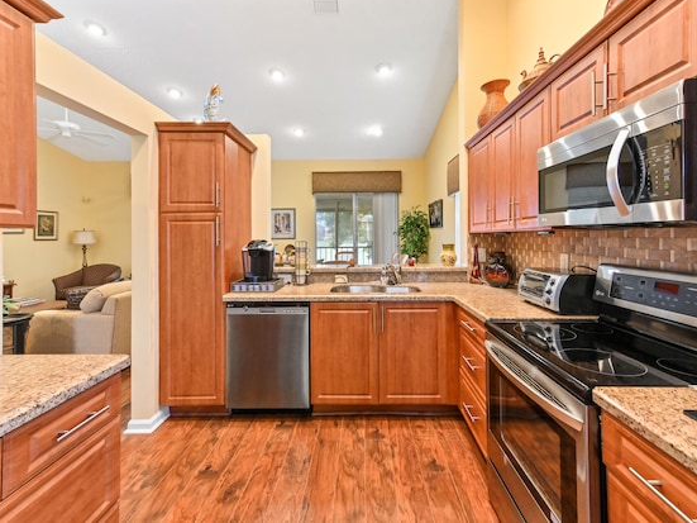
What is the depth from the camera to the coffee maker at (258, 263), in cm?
289.1
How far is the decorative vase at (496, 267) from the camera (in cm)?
281.4
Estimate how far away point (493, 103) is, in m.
2.750
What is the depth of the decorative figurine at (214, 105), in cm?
288.3
